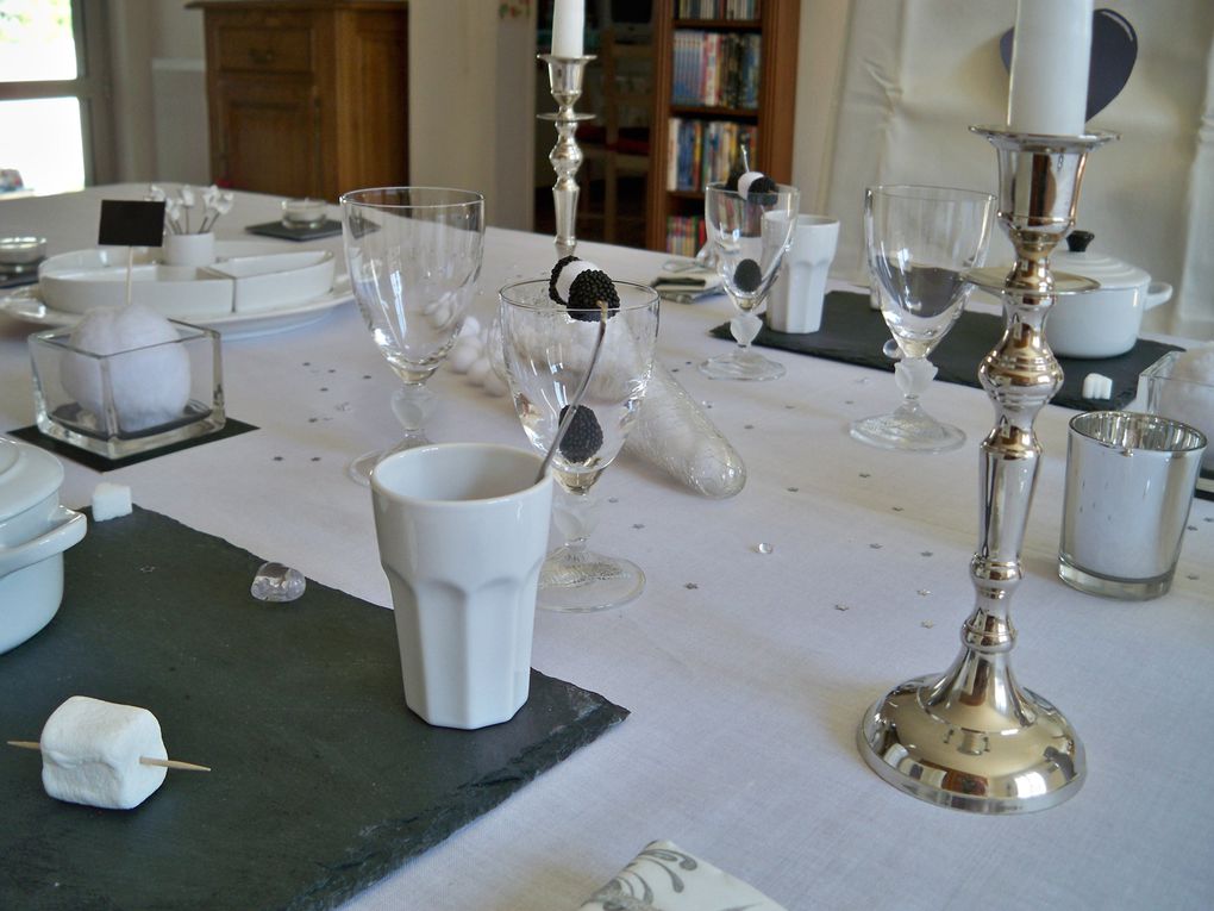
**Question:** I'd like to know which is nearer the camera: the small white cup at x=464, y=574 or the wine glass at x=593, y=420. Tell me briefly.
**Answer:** The small white cup is closest.

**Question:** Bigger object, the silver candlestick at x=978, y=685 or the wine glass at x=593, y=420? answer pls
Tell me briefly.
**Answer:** It's the silver candlestick.

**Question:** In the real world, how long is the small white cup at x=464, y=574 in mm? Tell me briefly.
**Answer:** Estimated 104 mm.

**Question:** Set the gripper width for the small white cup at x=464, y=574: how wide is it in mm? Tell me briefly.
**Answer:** Around 55 mm across.

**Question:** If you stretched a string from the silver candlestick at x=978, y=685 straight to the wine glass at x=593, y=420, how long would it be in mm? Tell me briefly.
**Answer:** Estimated: 200 mm.

